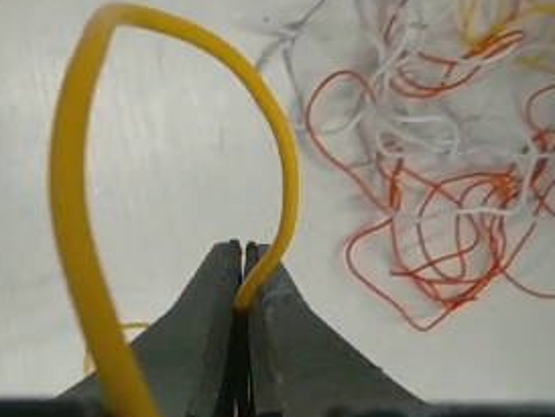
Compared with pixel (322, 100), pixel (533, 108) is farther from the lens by 0.06 m.
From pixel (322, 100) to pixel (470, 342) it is 0.16 m.
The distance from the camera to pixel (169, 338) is 0.10 m.
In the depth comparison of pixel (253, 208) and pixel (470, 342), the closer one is pixel (253, 208).
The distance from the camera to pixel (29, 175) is 0.33 m.
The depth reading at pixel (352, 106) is 0.39 m.
